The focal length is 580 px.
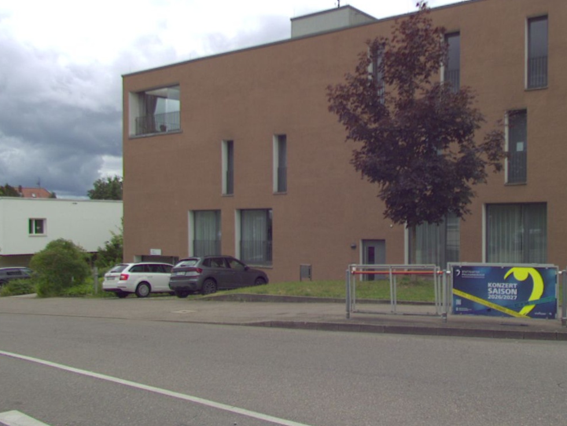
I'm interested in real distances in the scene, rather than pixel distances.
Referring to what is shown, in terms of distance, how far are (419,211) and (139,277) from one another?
12.4 m

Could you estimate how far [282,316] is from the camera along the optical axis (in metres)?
13.3

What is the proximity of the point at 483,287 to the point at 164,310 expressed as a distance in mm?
10705

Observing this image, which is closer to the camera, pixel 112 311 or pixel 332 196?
pixel 112 311

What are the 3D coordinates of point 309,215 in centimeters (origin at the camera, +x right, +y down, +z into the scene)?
(113, 13, 2497)

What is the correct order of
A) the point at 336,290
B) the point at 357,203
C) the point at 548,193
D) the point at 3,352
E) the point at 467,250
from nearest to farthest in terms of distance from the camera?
the point at 3,352
the point at 336,290
the point at 548,193
the point at 467,250
the point at 357,203

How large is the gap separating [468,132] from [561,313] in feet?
26.7

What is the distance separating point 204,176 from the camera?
94.3ft

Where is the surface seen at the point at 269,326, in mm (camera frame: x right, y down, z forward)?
(-280, 2346, 12332)

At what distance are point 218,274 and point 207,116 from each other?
31.9 feet

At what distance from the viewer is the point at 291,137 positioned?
25618mm

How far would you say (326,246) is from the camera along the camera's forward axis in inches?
961

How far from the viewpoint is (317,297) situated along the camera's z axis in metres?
15.8

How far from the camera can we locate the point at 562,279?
949cm

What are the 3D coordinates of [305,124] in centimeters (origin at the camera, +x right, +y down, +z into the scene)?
(98, -371, 2521)

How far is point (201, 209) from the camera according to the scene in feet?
94.7

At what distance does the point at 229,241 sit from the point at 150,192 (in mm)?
6050

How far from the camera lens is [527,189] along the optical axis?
64.0 ft

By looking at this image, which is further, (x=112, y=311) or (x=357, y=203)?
(x=357, y=203)

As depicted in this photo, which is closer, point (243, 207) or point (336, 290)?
point (336, 290)

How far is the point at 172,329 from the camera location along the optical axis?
1295cm

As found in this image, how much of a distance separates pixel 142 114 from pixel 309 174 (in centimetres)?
1192

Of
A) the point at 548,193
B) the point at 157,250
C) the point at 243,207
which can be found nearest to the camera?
the point at 548,193
